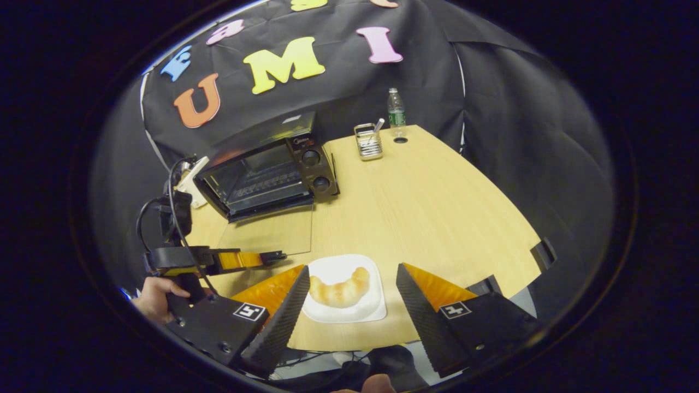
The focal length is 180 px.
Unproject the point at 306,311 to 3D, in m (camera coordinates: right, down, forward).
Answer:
(-0.071, 0.201, 0.220)

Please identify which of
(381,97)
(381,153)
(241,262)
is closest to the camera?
(241,262)

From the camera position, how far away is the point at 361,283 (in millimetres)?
242

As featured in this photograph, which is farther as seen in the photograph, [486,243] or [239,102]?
[239,102]

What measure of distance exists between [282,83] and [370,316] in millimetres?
955

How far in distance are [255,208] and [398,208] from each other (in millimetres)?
363

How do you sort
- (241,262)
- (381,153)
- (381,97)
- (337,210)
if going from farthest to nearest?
(381,97) → (381,153) → (337,210) → (241,262)

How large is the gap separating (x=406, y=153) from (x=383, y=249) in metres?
0.372

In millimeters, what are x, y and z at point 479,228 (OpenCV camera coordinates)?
(250, 61, 267)

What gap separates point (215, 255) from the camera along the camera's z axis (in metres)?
0.179

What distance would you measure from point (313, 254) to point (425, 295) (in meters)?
0.266

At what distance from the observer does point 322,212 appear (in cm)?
40.4

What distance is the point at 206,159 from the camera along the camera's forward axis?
1.900ft

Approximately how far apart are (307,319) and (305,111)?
2.815 feet

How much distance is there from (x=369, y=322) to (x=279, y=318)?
0.196 m

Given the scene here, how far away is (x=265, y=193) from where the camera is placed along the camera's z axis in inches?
15.94

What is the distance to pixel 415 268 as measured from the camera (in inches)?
4.89

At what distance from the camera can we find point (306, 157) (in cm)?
33.8

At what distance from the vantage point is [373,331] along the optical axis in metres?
0.183

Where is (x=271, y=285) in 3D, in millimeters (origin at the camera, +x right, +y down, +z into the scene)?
(-56, 68, 100)

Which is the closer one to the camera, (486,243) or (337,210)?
(486,243)

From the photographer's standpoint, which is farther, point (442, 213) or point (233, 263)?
point (442, 213)

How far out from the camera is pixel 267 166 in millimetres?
469
